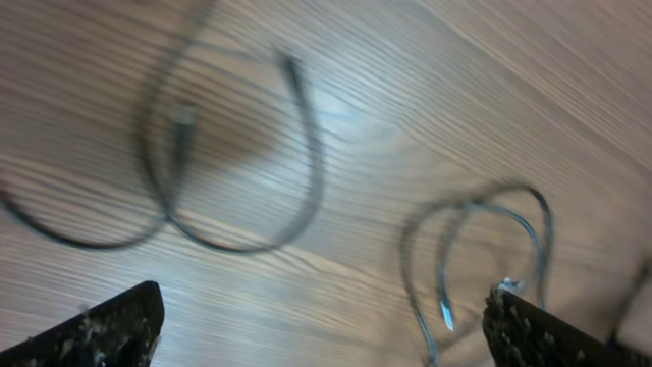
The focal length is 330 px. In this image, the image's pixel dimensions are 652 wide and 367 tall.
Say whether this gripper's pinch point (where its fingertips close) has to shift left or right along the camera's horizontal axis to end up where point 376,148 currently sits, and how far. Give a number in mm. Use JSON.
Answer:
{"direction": "right", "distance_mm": 41}

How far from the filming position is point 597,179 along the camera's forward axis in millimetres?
347

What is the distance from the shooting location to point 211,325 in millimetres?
278

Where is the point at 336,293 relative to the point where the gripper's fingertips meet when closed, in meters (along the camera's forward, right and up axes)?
(0.206, 0.009, -0.065)

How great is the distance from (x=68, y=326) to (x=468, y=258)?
332 millimetres

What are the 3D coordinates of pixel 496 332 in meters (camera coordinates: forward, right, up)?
(0.089, 0.046, -0.040)

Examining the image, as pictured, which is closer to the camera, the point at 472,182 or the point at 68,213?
the point at 68,213

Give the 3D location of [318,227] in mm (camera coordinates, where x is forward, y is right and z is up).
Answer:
(277, -8, -36)

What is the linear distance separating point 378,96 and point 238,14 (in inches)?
4.49

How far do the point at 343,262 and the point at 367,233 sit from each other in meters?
0.033

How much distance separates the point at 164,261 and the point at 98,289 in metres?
0.051

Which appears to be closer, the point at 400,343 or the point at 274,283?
the point at 274,283

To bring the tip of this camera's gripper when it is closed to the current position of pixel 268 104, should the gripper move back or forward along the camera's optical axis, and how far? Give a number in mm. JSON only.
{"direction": "forward", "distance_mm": 141}

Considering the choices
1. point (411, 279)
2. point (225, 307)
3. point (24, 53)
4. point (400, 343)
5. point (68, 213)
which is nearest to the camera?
point (24, 53)

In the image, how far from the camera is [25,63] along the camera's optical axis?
193mm

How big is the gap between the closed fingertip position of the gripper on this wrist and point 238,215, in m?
0.174

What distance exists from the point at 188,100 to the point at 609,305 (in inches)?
21.22

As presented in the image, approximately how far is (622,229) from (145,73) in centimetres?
50.8

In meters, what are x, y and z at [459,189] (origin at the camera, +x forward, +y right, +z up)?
(0.303, 0.122, -0.004)

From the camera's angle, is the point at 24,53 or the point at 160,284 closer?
the point at 24,53

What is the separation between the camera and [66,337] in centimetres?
6.1

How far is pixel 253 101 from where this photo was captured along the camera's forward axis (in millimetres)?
233

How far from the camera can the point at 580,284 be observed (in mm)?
391

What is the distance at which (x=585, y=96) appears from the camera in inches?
12.21

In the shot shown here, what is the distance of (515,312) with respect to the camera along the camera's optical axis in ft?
0.264

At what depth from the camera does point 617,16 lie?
0.962 ft

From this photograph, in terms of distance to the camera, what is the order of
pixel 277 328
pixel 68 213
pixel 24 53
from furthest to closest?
pixel 277 328, pixel 68 213, pixel 24 53
